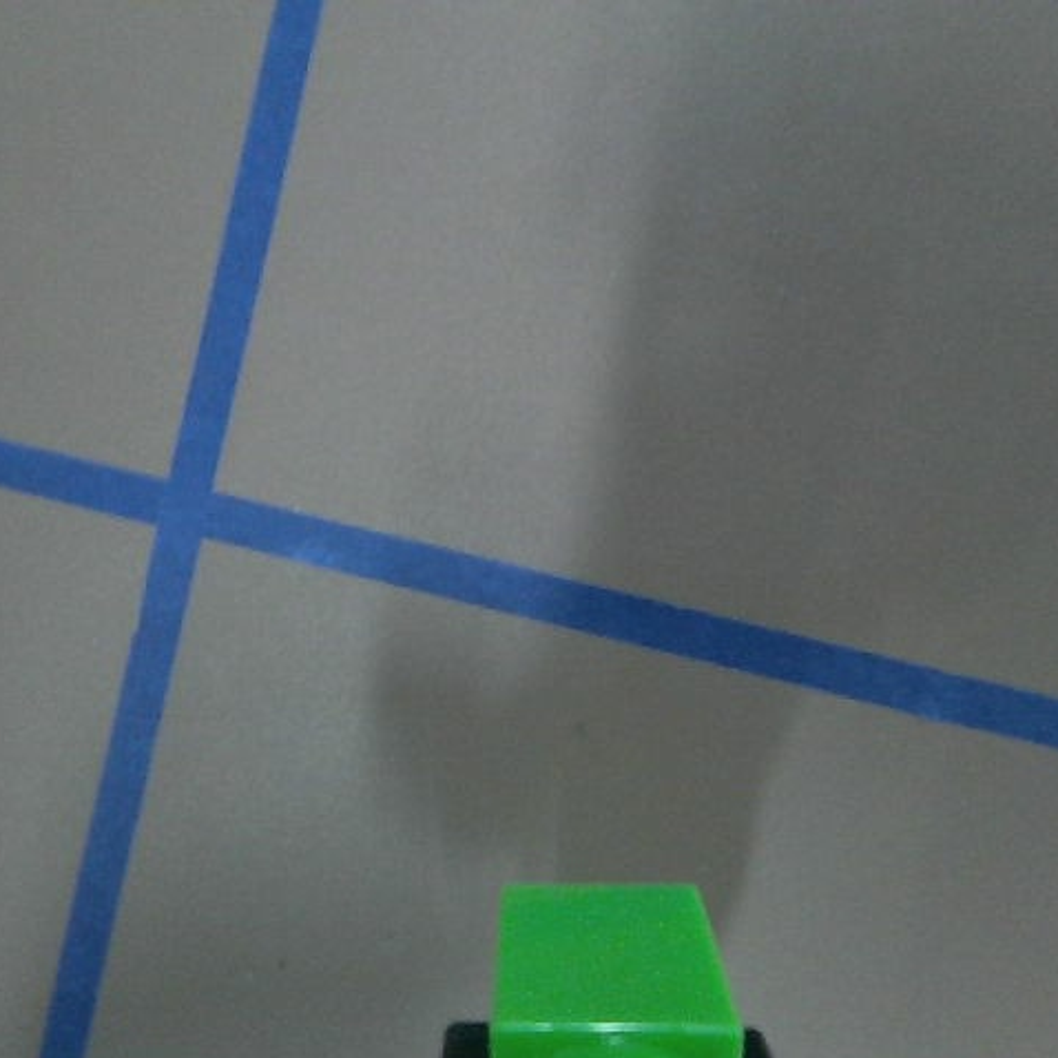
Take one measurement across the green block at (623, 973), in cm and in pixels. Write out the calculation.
True size ~ 3.0 cm
Opposite edges: (496, 973), (724, 973)
Size in the image = 724 - 496 = 228 px
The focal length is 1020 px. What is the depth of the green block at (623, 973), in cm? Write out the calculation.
Depth = focal length * true size / size in the image = 1020 * 3.0 / 228 = 13.4 cm
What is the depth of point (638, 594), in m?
0.212
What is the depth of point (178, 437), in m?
0.217
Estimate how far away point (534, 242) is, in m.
0.211
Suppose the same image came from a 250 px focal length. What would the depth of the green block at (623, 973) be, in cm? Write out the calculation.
Depth = focal length * true size / size in the image = 250 * 3.0 / 228 = 3.3 cm
